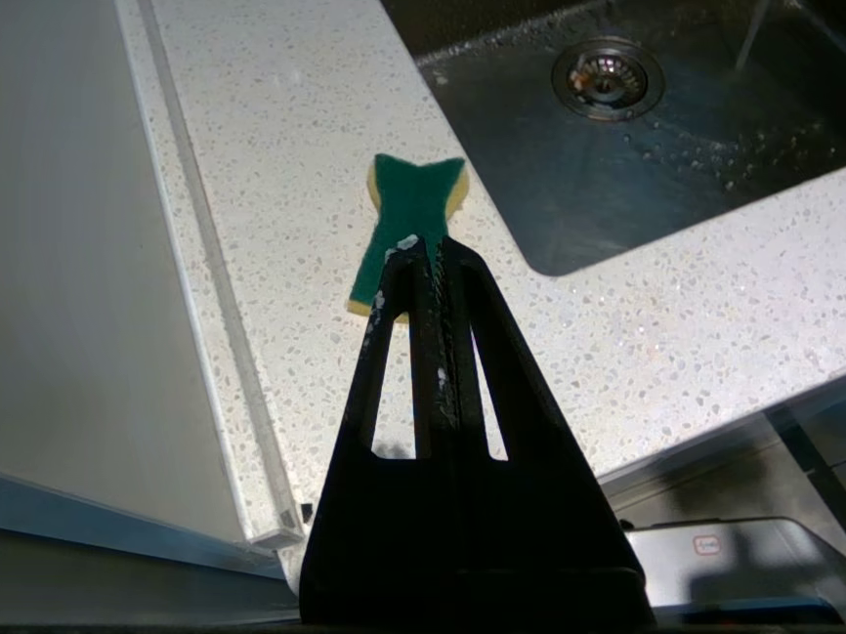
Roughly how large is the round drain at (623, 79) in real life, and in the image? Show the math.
Physical size: about 11.8 cm
Endpoints: (552, 79), (663, 79)
Apparent size = 663 - 552 = 111 px
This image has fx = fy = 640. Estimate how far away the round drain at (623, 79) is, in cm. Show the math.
Depth = focal length * physical size / apparent size = 640 * 11.8 / 111 = 68.0 cm
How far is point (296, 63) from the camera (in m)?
0.431
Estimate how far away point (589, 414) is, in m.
0.301
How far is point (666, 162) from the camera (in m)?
0.635
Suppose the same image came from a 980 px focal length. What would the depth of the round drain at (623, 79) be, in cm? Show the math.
Depth = focal length * physical size / apparent size = 980 * 11.8 / 111 = 104.2 cm
